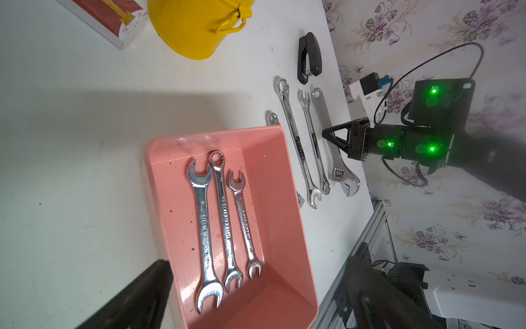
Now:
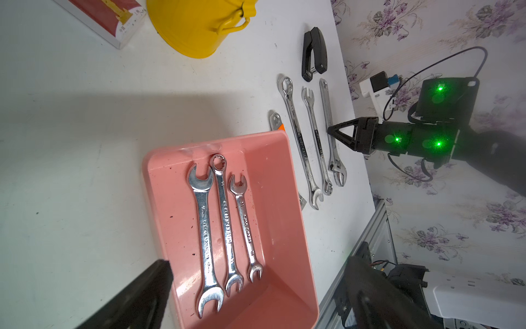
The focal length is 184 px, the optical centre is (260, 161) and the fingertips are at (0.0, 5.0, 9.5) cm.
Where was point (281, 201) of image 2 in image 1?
[279, 198]
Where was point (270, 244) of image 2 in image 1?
[269, 241]
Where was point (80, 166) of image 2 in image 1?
[82, 160]
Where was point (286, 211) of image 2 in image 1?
[285, 208]
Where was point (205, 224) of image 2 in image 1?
[205, 219]
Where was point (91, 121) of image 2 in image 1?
[93, 117]
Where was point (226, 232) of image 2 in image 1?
[225, 227]
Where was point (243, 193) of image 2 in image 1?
[242, 190]
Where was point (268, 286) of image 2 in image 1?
[267, 283]
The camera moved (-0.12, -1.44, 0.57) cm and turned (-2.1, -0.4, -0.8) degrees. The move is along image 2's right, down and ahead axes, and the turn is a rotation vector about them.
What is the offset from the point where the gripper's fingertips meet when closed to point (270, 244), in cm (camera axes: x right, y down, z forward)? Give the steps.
Same point in image 1: (269, 241)
Lens distortion: small
With the camera's turn undone = (269, 241) rotated by (2.1, 0.4, 0.8) degrees = (269, 233)
Disparity in y = 233 - 244 = -11 px
Pixels from centre = 233 - 161 = 72 px
Depth = (focal length * move down - pixels from centre * move ahead) / disparity = (184 * (-1.44) - 72 * 0.57) / (-11) = (-264.96 - 41.04) / (-11) = -306 / (-11) = 27.8 cm
Right of the camera ≈ 1.5 cm
Down from the camera ≈ 11.6 cm
Offset = (right, down, depth) - fingertips = (1.5, 11.6, 27.8) - (0.0, 5.0, 9.5) = (1.5, 6.6, 18.3) cm
If I closed now, would that point be between the fingertips? no
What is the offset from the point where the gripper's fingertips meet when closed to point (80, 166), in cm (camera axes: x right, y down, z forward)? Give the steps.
Same point in image 1: (82, 160)
Lens distortion: small
With the camera's turn undone = (82, 160) rotated by (2.1, 0.4, 0.8) degrees = (84, 151)
Disparity in y = 151 - 166 = -15 px
Pixels from centre = 151 - 161 = -10 px
Depth = (focal length * move down - pixels from centre * move ahead) / disparity = (184 * (-1.44) - (-10) * 0.57) / (-15) = (-264.96 - (-5.7)) / (-15) = -259.26 / (-15) = 17.3 cm
Right of the camera = (x - centre x) * depth / focal length = (80 - 260) * 17.3 / 184 = -16.9 cm
Down from the camera = (y - centre y) * depth / focal length = (166 - 161) * 17.3 / 184 = 0.5 cm
Offset = (right, down, depth) - fingertips = (-16.9, 0.5, 17.3) - (0.0, 5.0, 9.5) = (-16.9, -4.5, 7.8) cm
If I closed now, would that point be between the fingertips? no
